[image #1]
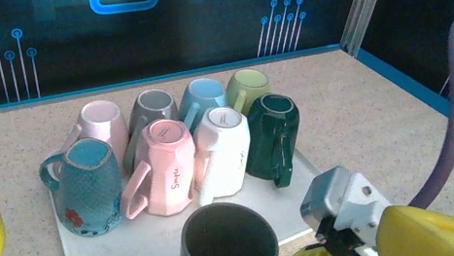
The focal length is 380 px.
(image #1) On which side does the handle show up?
left

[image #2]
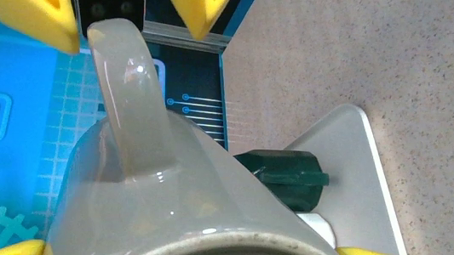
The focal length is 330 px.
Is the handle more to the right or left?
left

